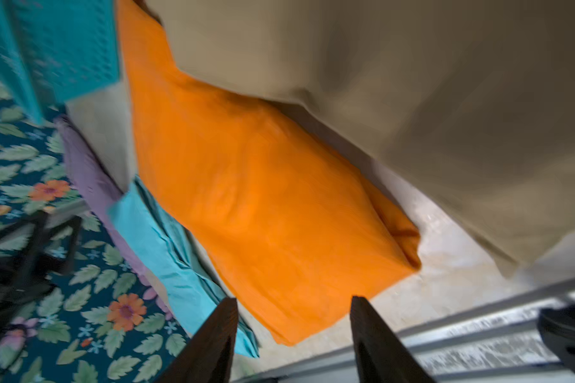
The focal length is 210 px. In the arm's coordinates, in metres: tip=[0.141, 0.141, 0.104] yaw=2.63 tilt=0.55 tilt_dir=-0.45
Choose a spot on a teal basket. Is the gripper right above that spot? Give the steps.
Teal basket: pixel (47, 43)
Going straight down, the gripper lands at: (340, 217)
Offset right in the picture ≈ -0.321 m
Offset up in the picture ≈ 0.105 m
Picture right, in the arm's axes = (cos(yaw), sin(yaw)) = (cos(2.63), sin(2.63)) = (-0.872, 0.490)
Picture up, in the arm's axes = (-sin(yaw), cos(yaw)) = (-0.490, -0.872)
Move = offset right × picture right + offset up × picture up = -0.321 × (-0.872, 0.490) + 0.105 × (-0.490, -0.872) = (0.228, -0.249) m
Target = tip + move = (0.141, 0.141) + (0.228, -0.249) = (0.369, -0.108) m
Distance to move = √(0.228² + (-0.249)²) = 0.338 m
Lined up (within 0.02 m)? 0.338 ≥ 0.02, so no
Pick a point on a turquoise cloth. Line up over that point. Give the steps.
Turquoise cloth: pixel (153, 234)
Going straight down, the gripper lands at: (340, 217)
Offset right in the picture ≈ -0.288 m
Offset up in the picture ≈ -0.137 m
Picture right, in the arm's axes = (cos(yaw), sin(yaw)) = (cos(2.63), sin(2.63)) = (-0.872, 0.490)
Picture up, in the arm's axes = (-sin(yaw), cos(yaw)) = (-0.490, -0.872)
Move = offset right × picture right + offset up × picture up = -0.288 × (-0.872, 0.490) + (-0.137) × (-0.490, -0.872) = (0.318, -0.022) m
Target = tip + move = (0.141, 0.141) + (0.318, -0.022) = (0.459, 0.119) m
Distance to move = √(0.318² + (-0.022)²) = 0.319 m
Already lined up (within 0.02 m)? 0.319 ≥ 0.02, so no
